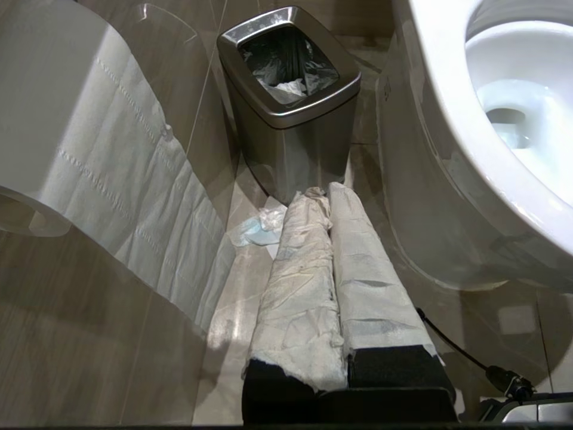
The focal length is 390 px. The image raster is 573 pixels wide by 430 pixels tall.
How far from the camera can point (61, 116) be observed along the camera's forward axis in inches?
6.59

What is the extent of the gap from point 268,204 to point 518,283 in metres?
0.504

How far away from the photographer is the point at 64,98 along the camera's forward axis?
17.1 cm

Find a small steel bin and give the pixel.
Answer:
[289,89]

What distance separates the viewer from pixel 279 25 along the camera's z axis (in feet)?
2.136

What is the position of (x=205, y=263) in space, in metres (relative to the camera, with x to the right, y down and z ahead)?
(-0.077, 0.046, 0.362)

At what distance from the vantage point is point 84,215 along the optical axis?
17.6 centimetres

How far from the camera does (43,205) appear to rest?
6.09 inches

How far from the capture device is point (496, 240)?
414 mm

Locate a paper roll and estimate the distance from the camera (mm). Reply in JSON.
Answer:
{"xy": [35, 119], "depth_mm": 160}

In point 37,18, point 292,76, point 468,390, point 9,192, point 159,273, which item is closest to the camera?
point 9,192

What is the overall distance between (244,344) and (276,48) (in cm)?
52.9

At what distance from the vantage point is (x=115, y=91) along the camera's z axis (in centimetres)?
20.0

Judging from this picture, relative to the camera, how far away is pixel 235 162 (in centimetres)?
85.2

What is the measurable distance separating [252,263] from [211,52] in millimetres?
389

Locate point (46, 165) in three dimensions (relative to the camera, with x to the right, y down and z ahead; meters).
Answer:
(-0.099, -0.020, 0.157)

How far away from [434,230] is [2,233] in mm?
595

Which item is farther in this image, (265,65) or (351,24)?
(351,24)

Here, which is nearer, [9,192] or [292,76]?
[9,192]
